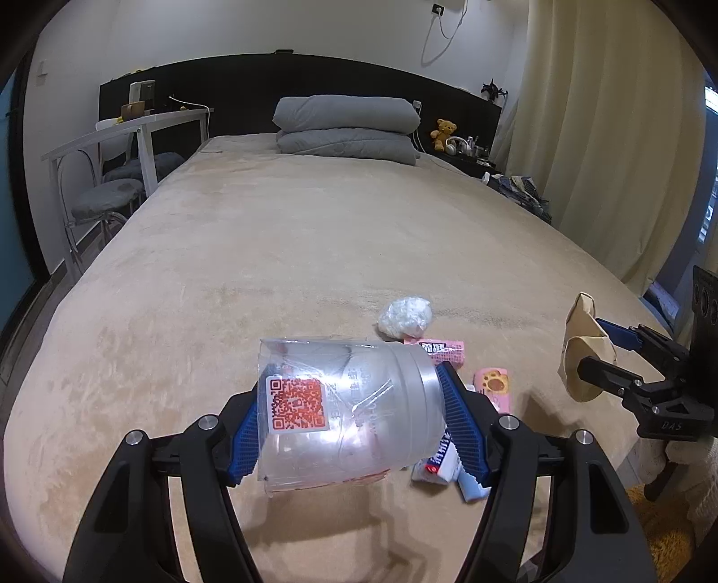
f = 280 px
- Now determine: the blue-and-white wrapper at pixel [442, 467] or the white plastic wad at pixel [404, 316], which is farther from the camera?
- the white plastic wad
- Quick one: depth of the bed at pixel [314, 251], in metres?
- 0.421 m
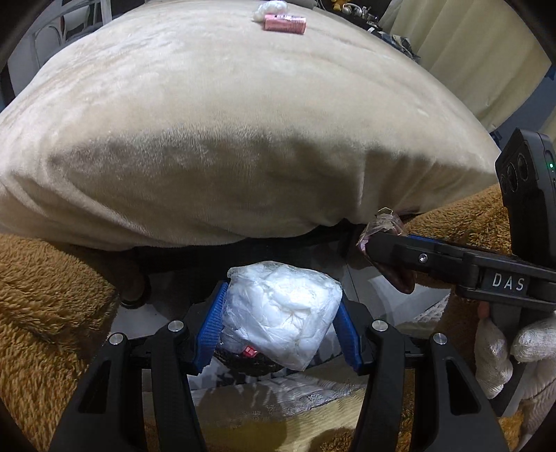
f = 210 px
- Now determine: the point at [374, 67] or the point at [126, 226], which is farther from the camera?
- the point at [374, 67]
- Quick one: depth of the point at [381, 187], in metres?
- 0.237 m
